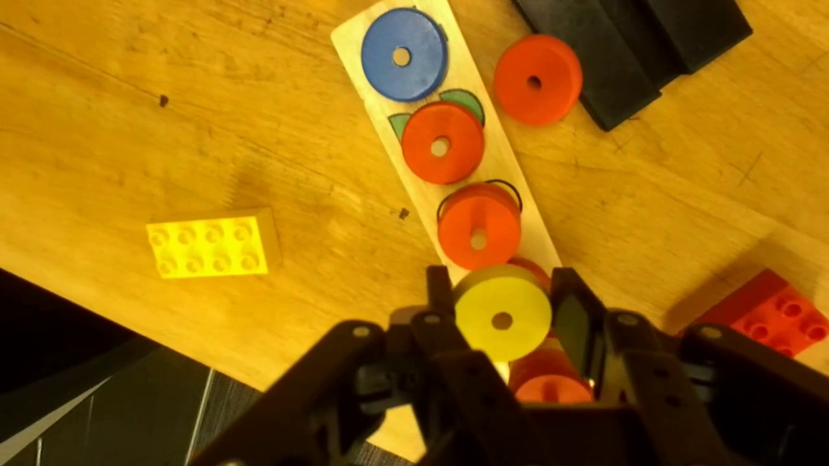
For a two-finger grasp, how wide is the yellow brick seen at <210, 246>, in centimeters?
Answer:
3cm.
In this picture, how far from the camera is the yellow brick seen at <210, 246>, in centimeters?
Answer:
25cm.
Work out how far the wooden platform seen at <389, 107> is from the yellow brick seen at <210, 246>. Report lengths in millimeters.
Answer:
119mm.
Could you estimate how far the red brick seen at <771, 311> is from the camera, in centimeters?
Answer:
21cm.
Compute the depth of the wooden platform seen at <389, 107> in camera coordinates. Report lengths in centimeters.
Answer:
22cm.
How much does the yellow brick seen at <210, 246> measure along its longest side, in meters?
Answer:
0.07m.
